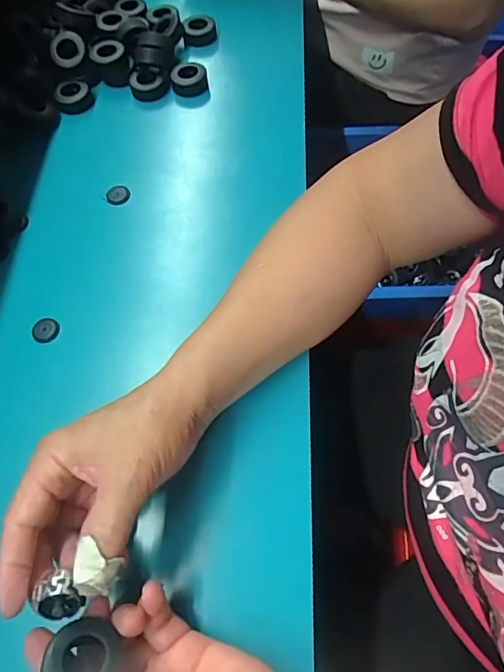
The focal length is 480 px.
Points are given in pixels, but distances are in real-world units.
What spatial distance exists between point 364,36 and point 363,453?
1.941 ft

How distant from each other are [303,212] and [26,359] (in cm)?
24.3

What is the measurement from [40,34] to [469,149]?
0.525 m

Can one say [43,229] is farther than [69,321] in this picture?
Yes

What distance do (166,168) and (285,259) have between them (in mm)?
218

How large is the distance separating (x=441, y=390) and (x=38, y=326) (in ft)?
1.003

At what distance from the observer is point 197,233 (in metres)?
0.428

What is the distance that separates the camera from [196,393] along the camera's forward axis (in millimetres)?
279

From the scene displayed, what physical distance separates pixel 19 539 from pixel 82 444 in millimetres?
55

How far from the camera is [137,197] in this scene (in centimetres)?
44.5

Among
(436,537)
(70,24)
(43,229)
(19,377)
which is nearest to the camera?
(436,537)

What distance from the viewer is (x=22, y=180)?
461 millimetres

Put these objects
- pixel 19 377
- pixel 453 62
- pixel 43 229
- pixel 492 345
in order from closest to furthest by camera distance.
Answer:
1. pixel 492 345
2. pixel 19 377
3. pixel 43 229
4. pixel 453 62

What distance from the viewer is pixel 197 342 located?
301mm

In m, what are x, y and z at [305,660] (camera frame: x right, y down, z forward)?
(0.030, 0.186, 0.274)

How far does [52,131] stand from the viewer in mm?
501

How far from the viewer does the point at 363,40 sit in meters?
0.679

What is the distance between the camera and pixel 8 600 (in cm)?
23.2

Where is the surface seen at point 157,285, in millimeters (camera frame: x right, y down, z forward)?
(-80, -43, 404)

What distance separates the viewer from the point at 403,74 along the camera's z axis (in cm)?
70.1

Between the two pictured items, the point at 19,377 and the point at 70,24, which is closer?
the point at 19,377

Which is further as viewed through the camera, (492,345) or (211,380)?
(211,380)

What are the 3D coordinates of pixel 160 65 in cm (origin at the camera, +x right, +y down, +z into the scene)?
(-9.9, -29.6, 52.0)
